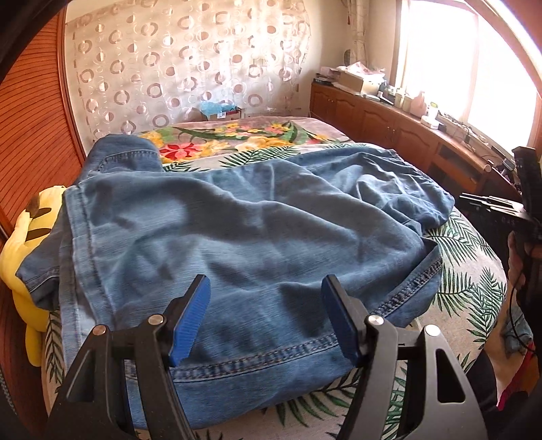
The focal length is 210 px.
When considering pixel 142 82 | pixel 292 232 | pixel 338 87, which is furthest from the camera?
pixel 338 87

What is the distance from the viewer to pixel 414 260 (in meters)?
0.14

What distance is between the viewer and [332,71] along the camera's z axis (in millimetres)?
1505

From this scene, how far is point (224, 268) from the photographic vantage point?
14.1 centimetres

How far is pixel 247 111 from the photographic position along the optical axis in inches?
70.10

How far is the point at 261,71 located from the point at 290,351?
2.09 meters

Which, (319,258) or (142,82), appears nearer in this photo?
(319,258)

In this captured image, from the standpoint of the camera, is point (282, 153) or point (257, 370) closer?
point (257, 370)

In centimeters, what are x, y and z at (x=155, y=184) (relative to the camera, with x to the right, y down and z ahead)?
(-9.3, -3.6, 15.6)

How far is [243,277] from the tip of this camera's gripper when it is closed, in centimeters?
1.7

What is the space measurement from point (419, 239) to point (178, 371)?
208 millimetres

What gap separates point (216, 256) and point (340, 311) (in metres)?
0.10

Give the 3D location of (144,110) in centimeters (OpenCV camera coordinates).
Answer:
(-107.3, -104.1, 141.1)

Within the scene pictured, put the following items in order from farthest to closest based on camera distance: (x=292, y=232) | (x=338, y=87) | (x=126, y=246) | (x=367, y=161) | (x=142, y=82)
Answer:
1. (x=338, y=87)
2. (x=142, y=82)
3. (x=367, y=161)
4. (x=292, y=232)
5. (x=126, y=246)

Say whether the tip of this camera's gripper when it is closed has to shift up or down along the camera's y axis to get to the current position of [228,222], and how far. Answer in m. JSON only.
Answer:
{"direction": "up", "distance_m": 0.039}

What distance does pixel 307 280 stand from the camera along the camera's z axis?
14.1 centimetres

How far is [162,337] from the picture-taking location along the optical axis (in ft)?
0.21

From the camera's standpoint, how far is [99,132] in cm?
132.6

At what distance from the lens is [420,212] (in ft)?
0.75

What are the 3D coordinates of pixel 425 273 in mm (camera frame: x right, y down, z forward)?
(129, 37, 130)

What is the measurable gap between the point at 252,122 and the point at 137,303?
4.343 feet

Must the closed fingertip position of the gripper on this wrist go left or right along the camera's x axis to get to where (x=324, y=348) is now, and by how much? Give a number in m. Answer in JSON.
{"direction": "right", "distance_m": 0.034}

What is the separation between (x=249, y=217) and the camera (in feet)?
0.56

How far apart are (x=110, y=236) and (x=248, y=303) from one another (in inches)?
4.44

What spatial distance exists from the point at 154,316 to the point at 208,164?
0.979ft

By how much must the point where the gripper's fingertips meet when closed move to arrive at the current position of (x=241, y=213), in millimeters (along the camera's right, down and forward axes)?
(-20, -46, 39)
